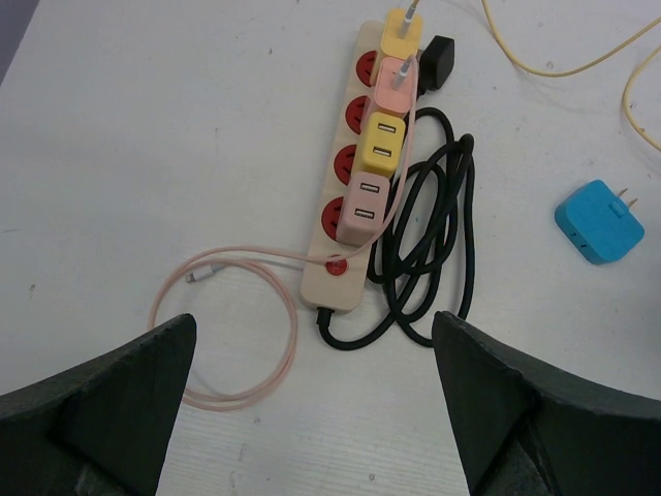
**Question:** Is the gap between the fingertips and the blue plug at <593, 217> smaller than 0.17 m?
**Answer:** no

